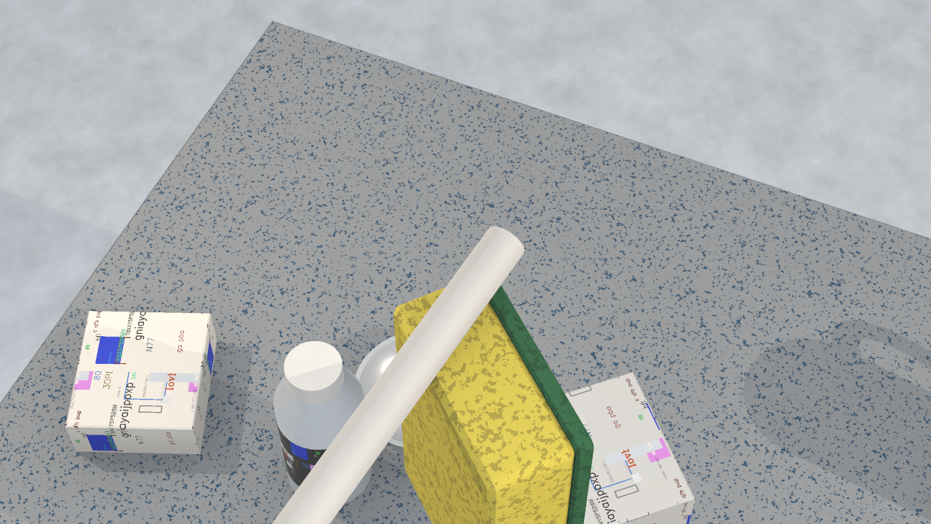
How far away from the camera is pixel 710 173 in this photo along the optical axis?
3.326ft

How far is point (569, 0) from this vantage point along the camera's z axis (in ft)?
7.905

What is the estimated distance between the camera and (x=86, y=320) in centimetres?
91.5

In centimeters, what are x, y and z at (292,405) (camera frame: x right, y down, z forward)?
(-9.0, 7.5, 80.9)

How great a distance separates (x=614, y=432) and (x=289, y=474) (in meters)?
0.254

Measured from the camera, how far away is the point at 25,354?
2.041 meters

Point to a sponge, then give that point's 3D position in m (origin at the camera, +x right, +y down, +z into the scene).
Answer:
(494, 428), at (0.009, 0.049, 0.463)

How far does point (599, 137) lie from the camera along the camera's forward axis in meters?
1.032

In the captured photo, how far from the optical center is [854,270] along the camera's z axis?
969 millimetres

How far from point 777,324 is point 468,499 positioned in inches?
19.63

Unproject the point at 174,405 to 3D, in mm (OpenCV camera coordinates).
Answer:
(-164, 81, 881)

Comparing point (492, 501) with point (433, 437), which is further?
point (433, 437)

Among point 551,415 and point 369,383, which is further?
point 369,383

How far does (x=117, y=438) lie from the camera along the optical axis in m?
0.883

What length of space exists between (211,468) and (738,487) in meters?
0.300

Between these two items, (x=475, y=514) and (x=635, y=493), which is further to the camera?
(x=635, y=493)

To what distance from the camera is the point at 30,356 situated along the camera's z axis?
2040 millimetres
